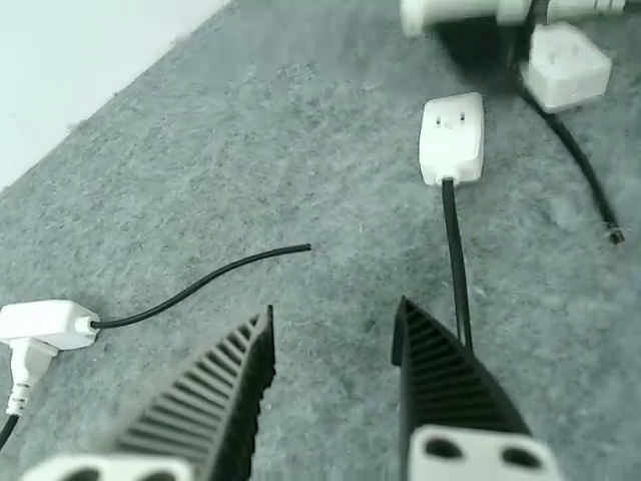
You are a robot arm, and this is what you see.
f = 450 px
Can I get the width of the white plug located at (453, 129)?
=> Probably around 1.2 inches.
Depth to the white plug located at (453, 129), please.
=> 9.0 inches or so.
